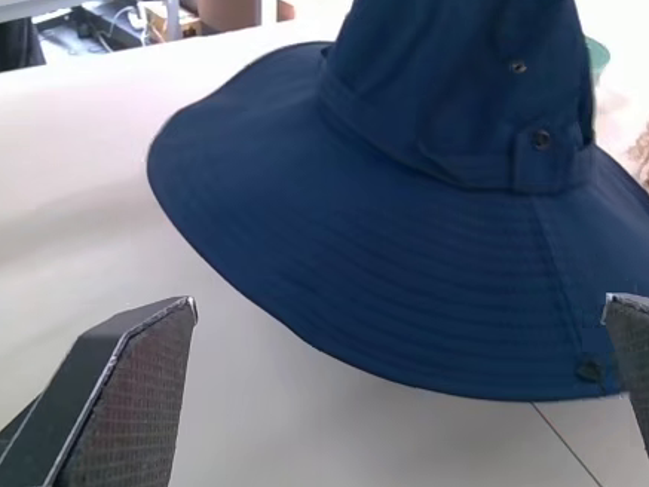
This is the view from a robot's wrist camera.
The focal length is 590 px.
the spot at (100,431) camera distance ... 0.06 m
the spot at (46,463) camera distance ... 0.06 m
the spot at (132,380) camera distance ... 0.07 m
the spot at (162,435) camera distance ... 0.09 m
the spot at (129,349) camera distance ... 0.07 m
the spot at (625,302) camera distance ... 0.10 m
